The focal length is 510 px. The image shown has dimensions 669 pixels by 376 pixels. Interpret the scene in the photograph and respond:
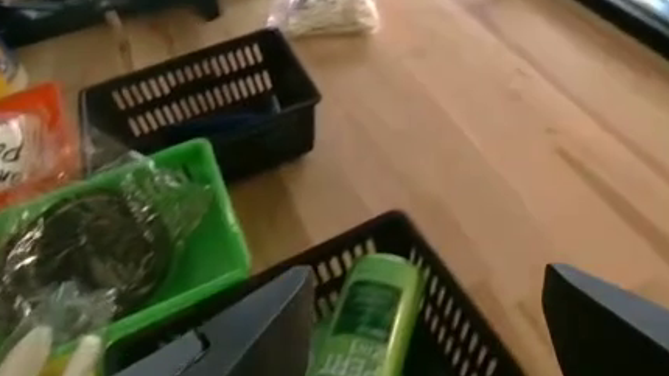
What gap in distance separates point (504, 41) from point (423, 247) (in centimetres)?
27.4

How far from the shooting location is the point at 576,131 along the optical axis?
1.141ft

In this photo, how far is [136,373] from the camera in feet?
0.206

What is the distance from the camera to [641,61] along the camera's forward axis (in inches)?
15.14

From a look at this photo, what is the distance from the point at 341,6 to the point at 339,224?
0.810 feet

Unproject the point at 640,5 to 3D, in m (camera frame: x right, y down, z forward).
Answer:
(0.263, -0.158, 0.405)

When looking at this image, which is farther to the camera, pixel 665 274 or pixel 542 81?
pixel 542 81

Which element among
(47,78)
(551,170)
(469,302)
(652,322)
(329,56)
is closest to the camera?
(652,322)

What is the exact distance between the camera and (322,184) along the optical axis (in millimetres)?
358

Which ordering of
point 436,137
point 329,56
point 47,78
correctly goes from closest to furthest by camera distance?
point 436,137, point 329,56, point 47,78

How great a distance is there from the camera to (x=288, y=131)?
0.349 m

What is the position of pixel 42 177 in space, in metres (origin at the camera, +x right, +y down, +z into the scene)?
(-0.171, -0.006, 0.314)

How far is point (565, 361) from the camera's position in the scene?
3.56 inches

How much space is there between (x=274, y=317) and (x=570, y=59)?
40.5 cm

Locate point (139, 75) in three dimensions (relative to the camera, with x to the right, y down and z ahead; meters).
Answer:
(-0.145, -0.085, 0.395)

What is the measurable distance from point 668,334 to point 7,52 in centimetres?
56.6

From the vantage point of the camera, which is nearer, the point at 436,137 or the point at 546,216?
the point at 546,216

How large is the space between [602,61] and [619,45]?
28 millimetres

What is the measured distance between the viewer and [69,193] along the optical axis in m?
0.305

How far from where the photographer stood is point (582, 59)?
0.399 meters

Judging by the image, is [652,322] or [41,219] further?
[41,219]

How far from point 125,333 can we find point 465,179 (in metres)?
0.222

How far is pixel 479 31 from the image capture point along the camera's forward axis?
452 millimetres
